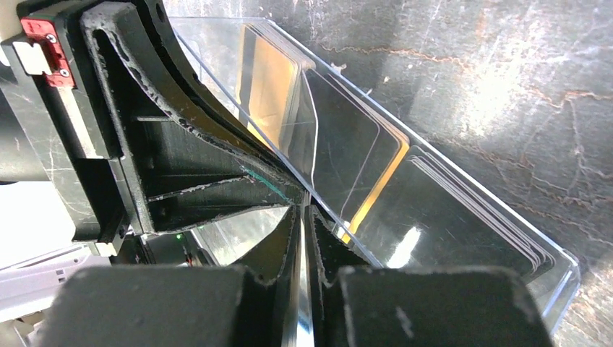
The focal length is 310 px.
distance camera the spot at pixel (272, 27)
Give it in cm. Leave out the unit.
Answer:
18.9
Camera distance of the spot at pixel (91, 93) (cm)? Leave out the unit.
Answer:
10.1
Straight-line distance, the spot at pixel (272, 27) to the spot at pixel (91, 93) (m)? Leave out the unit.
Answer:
0.119
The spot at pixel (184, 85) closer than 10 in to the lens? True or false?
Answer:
true
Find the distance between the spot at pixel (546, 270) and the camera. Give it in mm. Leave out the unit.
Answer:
105
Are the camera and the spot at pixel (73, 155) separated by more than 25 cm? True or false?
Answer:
false
